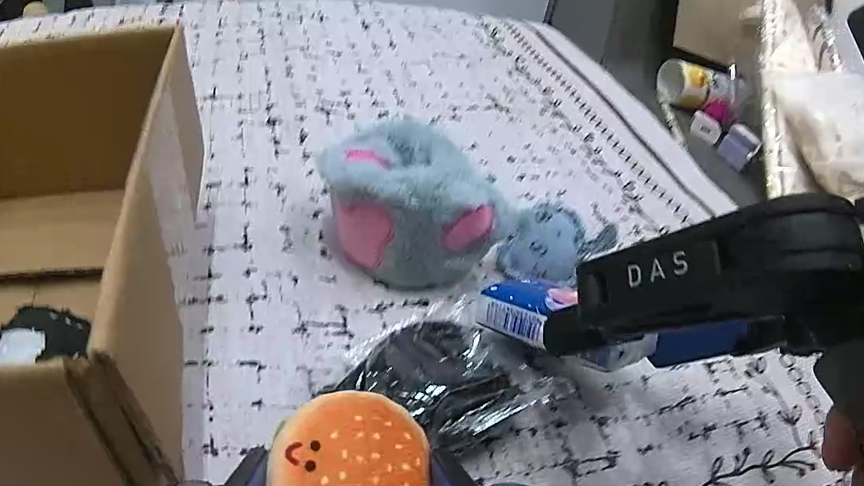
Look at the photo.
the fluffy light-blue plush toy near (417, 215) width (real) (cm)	10
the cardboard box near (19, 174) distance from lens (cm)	27
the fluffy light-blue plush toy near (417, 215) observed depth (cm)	26
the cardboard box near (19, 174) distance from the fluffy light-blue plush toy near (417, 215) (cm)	22
